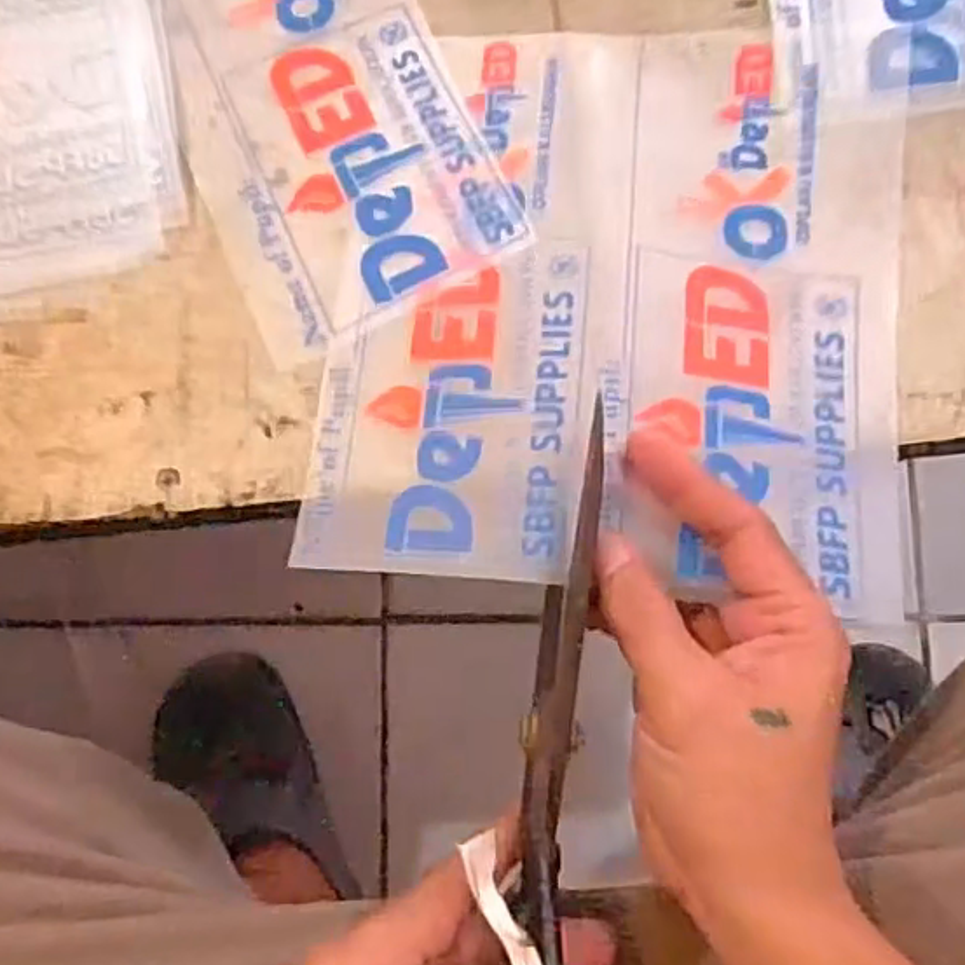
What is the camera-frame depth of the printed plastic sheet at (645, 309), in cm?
36.5
